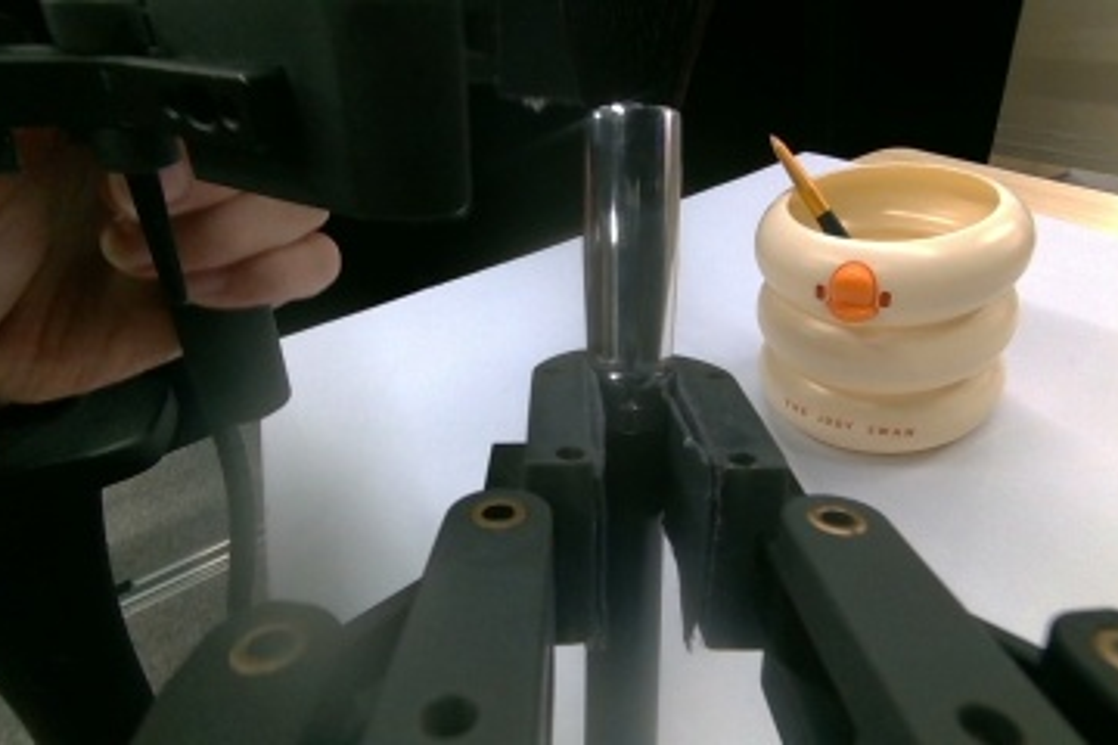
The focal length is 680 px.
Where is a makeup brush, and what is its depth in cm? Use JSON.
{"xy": [812, 197], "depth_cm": 29.1}
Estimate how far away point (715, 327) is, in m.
0.401
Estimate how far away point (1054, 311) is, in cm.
34.8
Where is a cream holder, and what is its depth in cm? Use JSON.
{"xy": [886, 308], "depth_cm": 24.2}
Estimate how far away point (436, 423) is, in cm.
37.6
